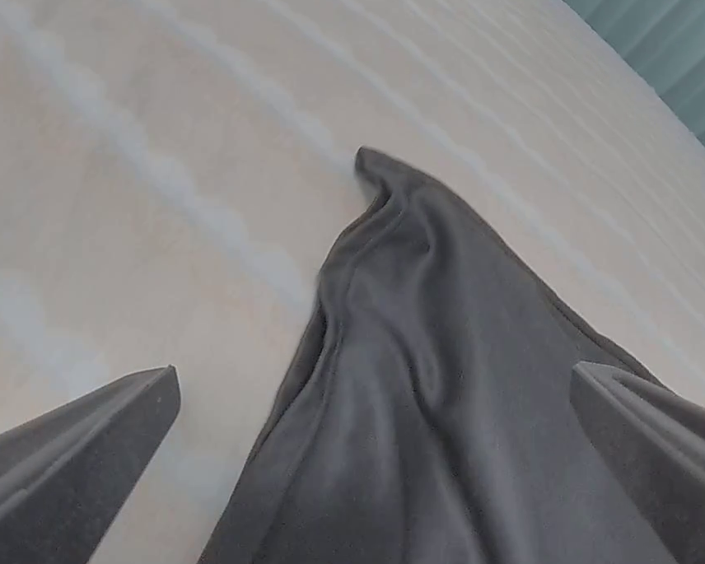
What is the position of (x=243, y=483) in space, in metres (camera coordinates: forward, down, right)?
(0.134, 0.065, -0.034)

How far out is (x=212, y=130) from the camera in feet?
0.59

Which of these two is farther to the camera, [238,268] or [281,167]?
[281,167]

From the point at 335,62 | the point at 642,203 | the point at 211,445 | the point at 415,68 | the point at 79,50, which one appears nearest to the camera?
the point at 211,445

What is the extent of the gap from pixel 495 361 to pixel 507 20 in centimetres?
50.2

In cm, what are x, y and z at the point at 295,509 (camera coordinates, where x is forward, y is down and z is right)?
(13.6, 7.4, -1.8)

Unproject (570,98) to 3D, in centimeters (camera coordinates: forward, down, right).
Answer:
(44.8, -21.2, 26.8)

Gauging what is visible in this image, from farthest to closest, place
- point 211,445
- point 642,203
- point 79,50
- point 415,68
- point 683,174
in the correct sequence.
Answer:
point 683,174
point 642,203
point 415,68
point 79,50
point 211,445

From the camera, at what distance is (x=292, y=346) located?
6.42 inches

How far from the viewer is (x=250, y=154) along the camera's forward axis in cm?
18.6

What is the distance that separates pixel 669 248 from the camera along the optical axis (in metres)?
0.39

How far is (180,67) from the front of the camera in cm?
18.3

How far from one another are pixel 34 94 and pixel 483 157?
0.27m

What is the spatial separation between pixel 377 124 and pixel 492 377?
0.500ft

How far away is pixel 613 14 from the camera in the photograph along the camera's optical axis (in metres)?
1.03

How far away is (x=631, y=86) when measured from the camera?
732 millimetres

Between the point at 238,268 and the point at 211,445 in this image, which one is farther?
the point at 238,268

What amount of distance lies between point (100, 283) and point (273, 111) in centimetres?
12.0

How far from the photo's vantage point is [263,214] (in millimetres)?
178

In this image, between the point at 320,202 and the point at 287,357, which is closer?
the point at 287,357

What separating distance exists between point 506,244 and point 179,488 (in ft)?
0.66

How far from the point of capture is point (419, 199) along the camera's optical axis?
0.700 feet

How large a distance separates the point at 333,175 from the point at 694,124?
1.56 meters
